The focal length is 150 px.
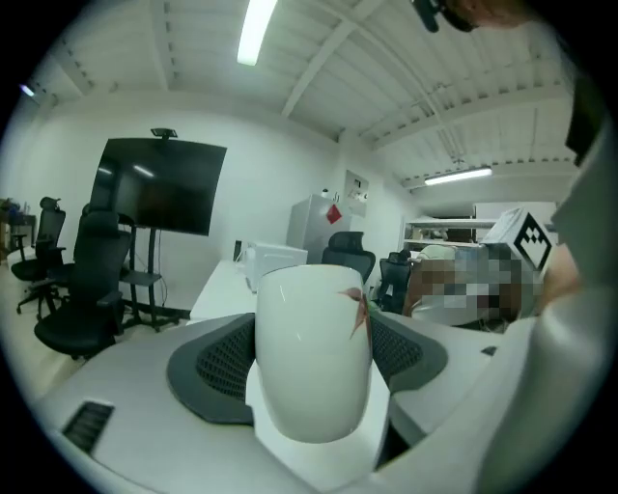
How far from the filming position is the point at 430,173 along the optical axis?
92.90 inches

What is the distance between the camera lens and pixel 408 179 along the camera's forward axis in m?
2.86

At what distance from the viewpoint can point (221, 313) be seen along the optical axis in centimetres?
47.7

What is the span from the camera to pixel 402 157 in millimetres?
2210

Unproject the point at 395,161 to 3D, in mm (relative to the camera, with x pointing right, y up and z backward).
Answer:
(1653, 1612, -2387)

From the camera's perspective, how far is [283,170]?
1665mm

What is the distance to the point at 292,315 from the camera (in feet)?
0.21

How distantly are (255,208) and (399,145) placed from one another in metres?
2.46

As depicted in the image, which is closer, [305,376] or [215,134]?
[305,376]

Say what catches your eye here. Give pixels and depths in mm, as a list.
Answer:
- white cup (312, 346): 59 mm

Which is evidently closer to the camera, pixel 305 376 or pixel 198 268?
pixel 305 376

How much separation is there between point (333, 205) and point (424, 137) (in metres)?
1.94

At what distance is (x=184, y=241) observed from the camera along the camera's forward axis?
1236mm

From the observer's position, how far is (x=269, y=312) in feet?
0.23

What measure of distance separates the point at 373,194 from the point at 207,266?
8.051 feet

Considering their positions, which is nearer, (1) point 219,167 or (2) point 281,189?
(1) point 219,167

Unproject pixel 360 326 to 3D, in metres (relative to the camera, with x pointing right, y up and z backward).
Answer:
(0.027, -0.044, -0.069)

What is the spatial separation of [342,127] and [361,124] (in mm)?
298
